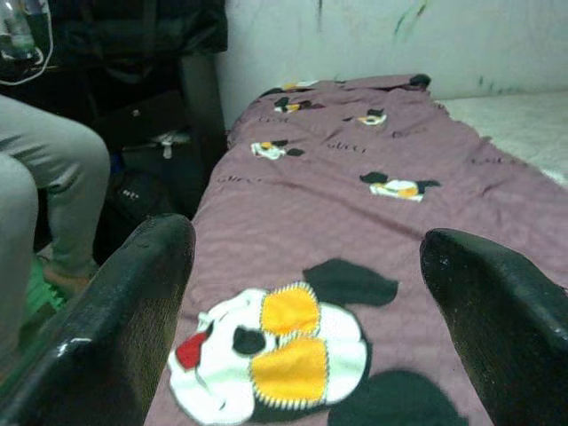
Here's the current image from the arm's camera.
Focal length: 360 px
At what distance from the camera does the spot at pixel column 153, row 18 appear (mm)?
920 mm

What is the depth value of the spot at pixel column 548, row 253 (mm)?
433 mm

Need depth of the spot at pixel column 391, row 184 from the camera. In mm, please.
651 mm

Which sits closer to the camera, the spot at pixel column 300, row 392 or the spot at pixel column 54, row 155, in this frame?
the spot at pixel column 300, row 392

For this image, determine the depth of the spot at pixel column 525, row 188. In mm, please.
589 mm

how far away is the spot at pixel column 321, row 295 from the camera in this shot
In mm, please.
398 mm

